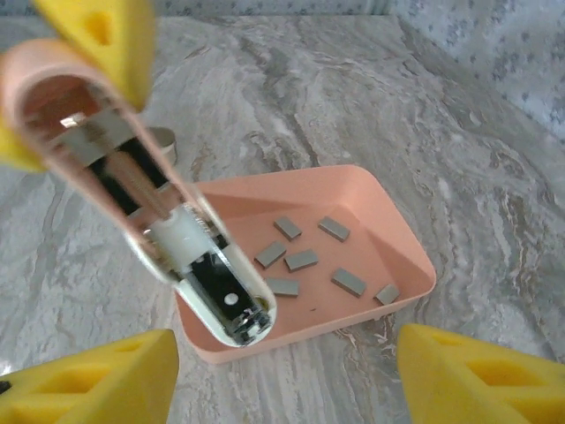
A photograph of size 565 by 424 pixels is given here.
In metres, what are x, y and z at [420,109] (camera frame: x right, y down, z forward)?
(0.192, -0.145, 0.482)

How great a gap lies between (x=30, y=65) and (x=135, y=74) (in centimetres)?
1.9

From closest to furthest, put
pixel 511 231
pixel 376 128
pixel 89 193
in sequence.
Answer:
pixel 89 193 → pixel 511 231 → pixel 376 128

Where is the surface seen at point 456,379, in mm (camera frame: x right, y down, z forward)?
(32, 31, 64)

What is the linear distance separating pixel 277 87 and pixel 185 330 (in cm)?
35.3

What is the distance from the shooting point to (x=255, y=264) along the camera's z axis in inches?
10.85

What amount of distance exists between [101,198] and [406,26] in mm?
753

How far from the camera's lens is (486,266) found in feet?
1.047

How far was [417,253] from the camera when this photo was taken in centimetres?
26.5

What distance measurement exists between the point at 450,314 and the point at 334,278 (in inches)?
3.99

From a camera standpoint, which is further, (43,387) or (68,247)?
(68,247)

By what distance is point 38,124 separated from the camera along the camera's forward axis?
7.0 cm

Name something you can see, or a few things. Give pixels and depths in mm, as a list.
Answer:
- salmon-pink tray (300, 336): 222 mm
- pink mini stapler (177, 230): 112 mm
- staples (301, 260): 281 mm

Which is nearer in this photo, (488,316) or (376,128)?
(488,316)

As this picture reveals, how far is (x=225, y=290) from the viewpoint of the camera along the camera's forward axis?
0.123m

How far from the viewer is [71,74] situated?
0.223 feet

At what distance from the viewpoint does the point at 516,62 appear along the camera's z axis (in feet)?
1.749

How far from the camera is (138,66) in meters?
0.077
